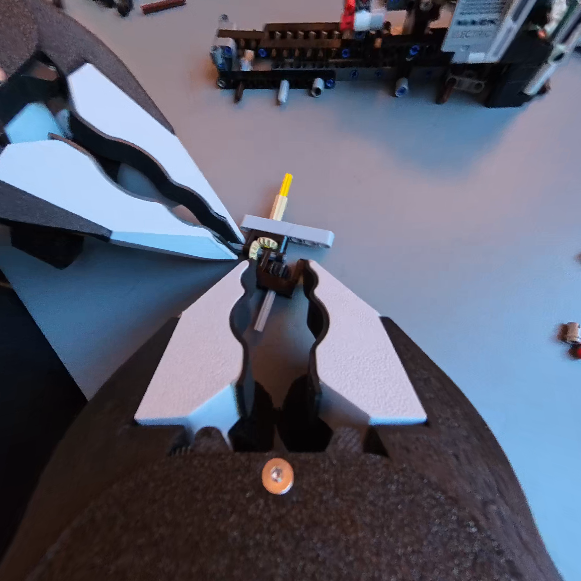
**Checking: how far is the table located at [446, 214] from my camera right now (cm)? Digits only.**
16.0

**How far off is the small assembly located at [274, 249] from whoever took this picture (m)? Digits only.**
0.155

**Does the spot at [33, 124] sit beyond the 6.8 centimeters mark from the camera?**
Yes.

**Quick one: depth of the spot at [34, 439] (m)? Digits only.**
0.130

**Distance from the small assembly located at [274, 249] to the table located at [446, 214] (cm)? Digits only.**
10.3

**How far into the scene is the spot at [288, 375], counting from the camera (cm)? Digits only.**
14.1

